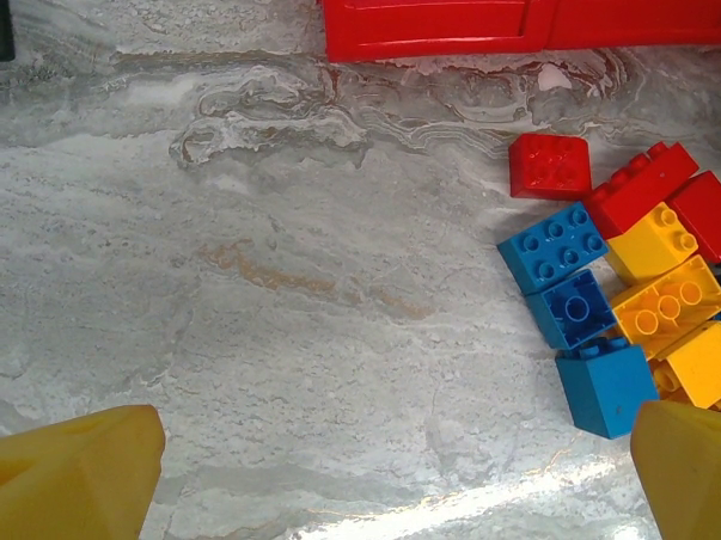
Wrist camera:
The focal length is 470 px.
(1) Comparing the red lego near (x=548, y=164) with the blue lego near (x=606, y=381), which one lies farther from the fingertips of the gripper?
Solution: the red lego
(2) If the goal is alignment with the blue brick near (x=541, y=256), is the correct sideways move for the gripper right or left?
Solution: right
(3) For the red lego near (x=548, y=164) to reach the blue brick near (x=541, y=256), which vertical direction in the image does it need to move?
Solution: down
